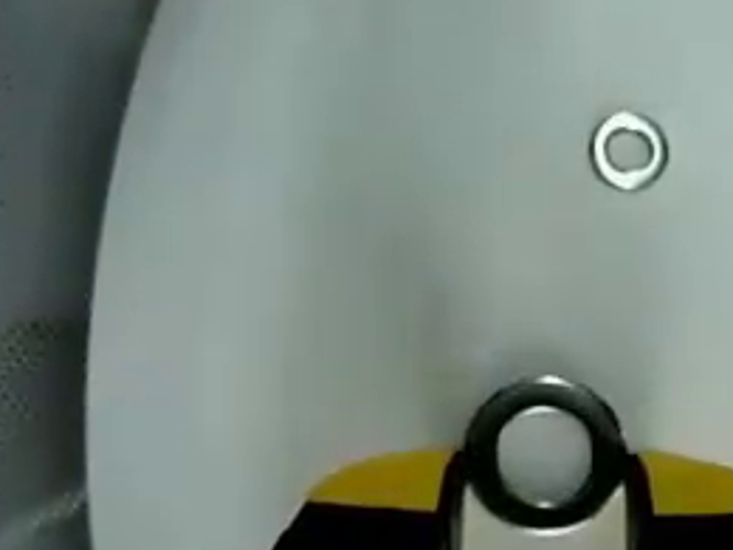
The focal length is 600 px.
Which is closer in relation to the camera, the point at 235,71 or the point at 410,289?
the point at 410,289

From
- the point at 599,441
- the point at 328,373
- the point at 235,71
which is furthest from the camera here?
the point at 235,71

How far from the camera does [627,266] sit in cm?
12.5

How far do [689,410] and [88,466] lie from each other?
0.525ft

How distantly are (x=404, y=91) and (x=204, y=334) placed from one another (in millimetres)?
80

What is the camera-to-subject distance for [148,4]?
19.3 cm

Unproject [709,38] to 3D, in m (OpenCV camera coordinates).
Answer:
(0.086, -0.061, 0.126)

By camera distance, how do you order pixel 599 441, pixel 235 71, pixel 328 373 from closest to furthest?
1. pixel 599 441
2. pixel 328 373
3. pixel 235 71

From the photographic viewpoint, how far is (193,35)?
0.169m

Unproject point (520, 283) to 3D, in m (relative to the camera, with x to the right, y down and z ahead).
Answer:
(0.034, 0.002, 0.131)

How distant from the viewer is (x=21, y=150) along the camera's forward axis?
0.576 feet

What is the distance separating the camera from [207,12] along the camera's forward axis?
16.9cm

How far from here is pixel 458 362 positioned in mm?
133

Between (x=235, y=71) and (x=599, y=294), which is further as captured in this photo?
(x=235, y=71)

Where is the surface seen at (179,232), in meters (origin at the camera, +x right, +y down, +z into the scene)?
(-0.052, -0.010, 0.158)

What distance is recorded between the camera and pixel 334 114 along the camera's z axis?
0.494 feet

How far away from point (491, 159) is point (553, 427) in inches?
2.51

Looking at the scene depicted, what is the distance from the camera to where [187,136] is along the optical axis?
162 mm

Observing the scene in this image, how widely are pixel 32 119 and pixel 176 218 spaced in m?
0.074

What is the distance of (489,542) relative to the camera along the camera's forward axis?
0.409 feet

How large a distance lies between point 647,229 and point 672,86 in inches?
1.51

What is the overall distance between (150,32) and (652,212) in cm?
15.9

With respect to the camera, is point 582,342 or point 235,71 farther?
point 235,71
